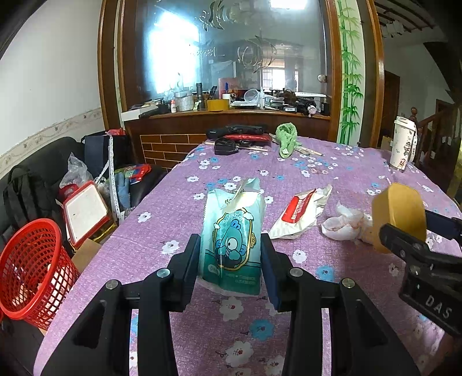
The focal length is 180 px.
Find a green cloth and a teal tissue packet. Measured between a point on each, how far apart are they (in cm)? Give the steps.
Green cloth: pixel (286, 132), depth ≈ 51.9 cm
Teal tissue packet: pixel (233, 217), depth ≈ 11.4 cm
Difference across the image ≈ 27.0 cm
Depth difference = 51.9 - 11.4 = 40.5 cm
Total distance = √(difference across the image² + depth difference²) = √(27.0² + 40.5²) = 48.7 cm
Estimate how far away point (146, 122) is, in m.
0.92
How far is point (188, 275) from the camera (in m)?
0.08
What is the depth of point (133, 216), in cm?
26.0
